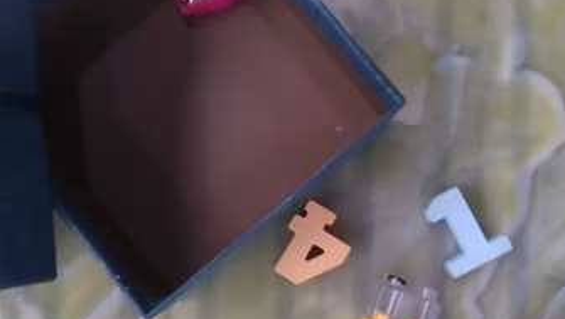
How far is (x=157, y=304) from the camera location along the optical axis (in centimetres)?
32.8

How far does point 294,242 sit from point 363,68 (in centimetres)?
9.8

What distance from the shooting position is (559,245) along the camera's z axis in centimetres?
38.2

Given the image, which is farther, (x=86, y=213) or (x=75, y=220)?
(x=86, y=213)

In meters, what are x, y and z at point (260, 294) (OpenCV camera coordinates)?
(-0.011, 0.069, 0.388)

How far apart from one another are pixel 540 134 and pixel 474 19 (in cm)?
6.8

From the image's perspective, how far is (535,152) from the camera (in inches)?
15.23

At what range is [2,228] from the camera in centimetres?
30.5

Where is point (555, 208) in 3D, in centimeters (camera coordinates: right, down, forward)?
(13.9, 2.5, 38.4)

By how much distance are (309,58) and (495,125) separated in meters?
0.102

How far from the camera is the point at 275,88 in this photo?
39.5 centimetres

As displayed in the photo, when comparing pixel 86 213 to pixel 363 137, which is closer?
pixel 363 137

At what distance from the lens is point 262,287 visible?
389 millimetres

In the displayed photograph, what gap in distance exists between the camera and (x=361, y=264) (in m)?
0.387

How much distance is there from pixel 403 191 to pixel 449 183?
0.078 feet

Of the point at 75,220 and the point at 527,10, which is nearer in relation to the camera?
the point at 75,220

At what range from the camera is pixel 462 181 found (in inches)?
15.26

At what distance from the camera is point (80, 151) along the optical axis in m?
0.398

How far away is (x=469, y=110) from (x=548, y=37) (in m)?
0.055

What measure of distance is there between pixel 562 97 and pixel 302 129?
0.134 meters

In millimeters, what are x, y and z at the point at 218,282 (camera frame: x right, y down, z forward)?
(-33, 63, 390)
